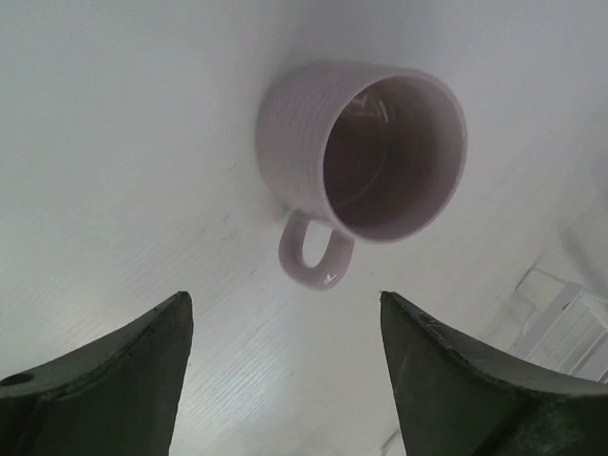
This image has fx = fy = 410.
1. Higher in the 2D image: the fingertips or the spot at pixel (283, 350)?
The fingertips are higher in the 2D image.
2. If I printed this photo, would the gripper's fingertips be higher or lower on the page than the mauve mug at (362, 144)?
The gripper's fingertips are lower in the photo.
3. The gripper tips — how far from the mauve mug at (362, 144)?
It's 6.8 in.
